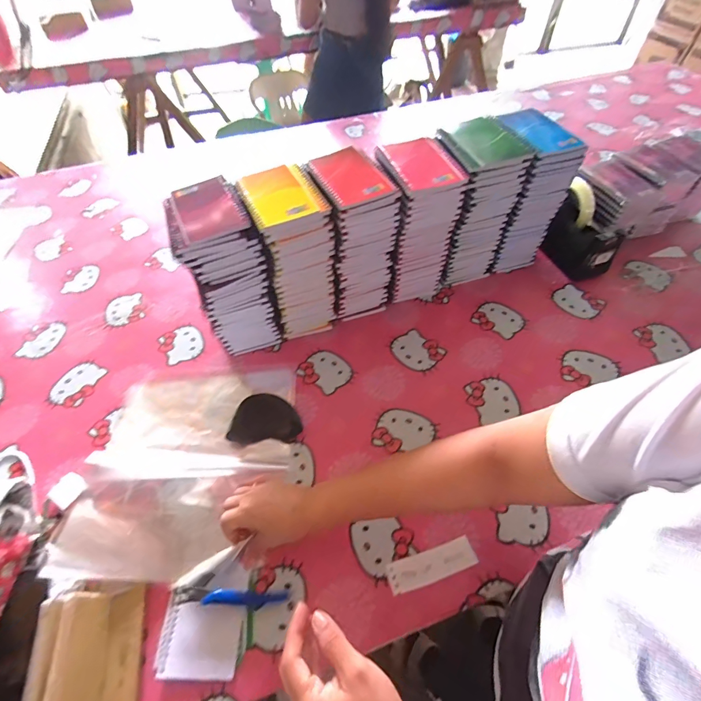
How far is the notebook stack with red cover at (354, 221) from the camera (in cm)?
60.4
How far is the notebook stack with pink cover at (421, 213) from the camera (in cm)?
61.7
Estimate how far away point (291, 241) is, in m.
0.530
